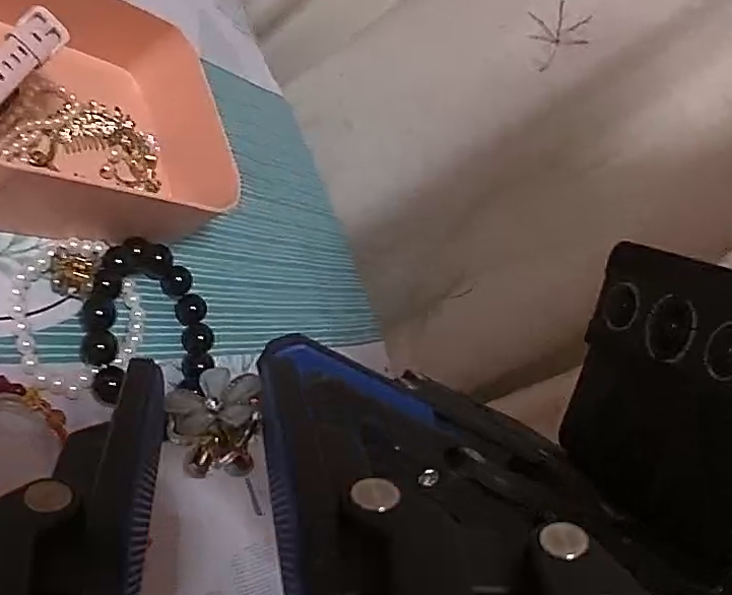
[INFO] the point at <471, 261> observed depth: 0.55 metres
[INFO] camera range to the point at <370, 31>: 0.55 metres
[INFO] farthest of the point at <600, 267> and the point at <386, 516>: the point at <600, 267>
